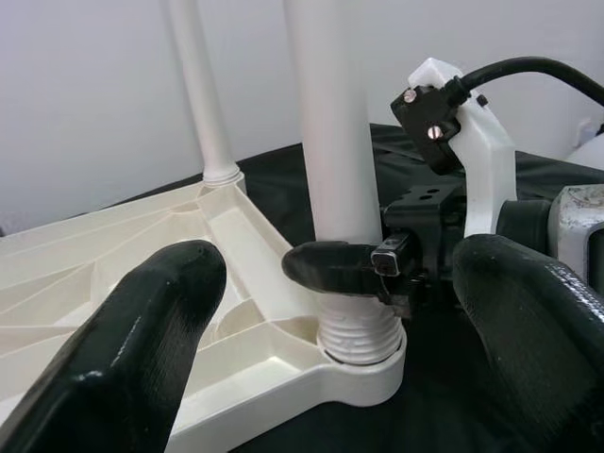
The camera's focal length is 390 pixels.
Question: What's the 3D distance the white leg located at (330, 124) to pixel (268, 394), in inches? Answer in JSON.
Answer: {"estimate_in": 5.8}

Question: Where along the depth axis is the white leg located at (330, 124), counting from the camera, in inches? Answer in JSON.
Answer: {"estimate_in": 6.8}

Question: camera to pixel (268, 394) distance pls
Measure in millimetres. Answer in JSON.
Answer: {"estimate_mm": 212}

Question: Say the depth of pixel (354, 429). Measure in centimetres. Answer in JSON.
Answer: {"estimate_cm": 21.8}

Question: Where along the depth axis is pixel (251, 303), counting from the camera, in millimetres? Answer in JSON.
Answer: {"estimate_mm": 276}

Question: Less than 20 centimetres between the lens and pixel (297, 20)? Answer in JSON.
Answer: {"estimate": true}

